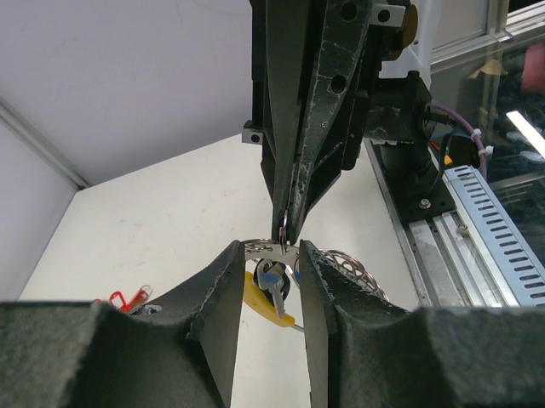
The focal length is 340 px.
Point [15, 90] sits 71 cm from the camera.
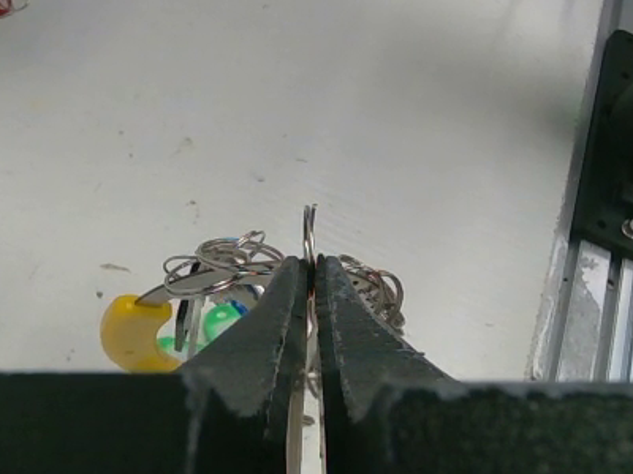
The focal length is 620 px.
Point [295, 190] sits 37 cm from the camera.
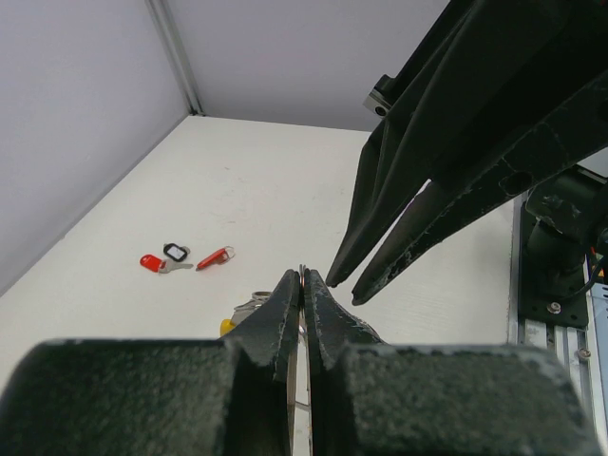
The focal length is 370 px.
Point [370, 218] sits 15 cm from the camera.
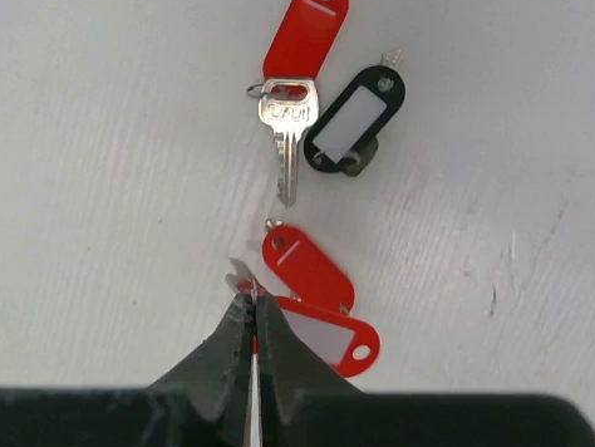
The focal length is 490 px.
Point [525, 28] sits 20 cm from the camera.
